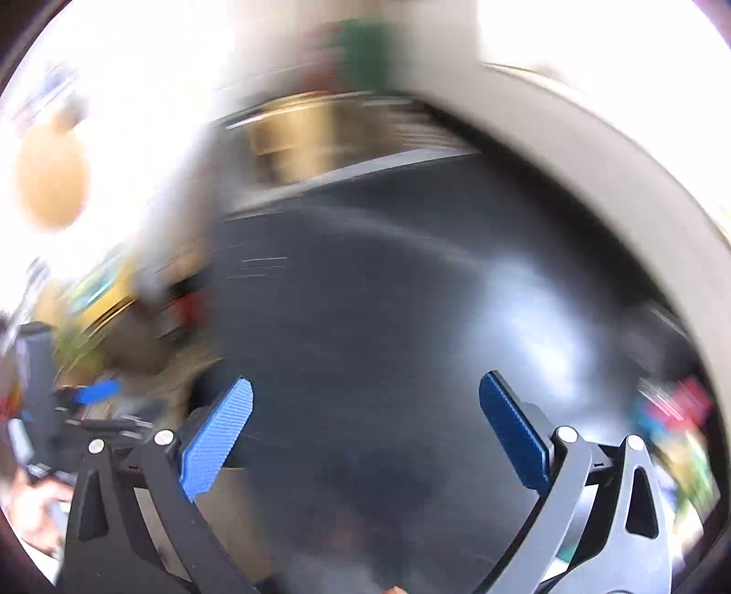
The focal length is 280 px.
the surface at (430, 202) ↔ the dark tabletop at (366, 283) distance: 16.0 cm
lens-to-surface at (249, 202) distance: 38.2 cm
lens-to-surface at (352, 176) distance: 39.9 cm
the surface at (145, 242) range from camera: 88.2 cm
